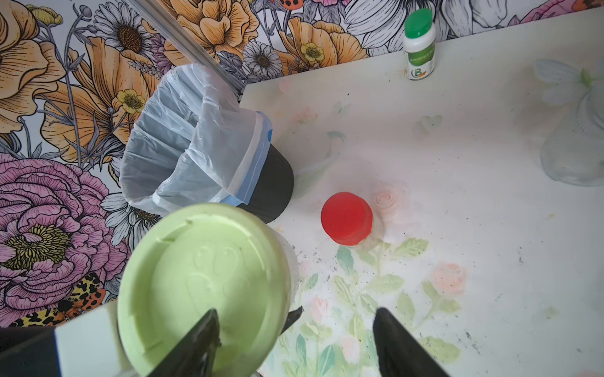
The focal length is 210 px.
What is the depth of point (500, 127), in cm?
33.8
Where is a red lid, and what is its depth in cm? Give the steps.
Pixel: (347, 215)
Opposite edges: (328, 199), (366, 237)
Apparent span = sqrt((366 - 328)^2 + (237 - 199)^2) = 54 px
Physical span: about 7.2 cm
Distance = focal length * physical span / apparent span = 210 * 7.2 / 54 = 28.0 cm
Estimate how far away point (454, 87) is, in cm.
39.0
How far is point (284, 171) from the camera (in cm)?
47.7
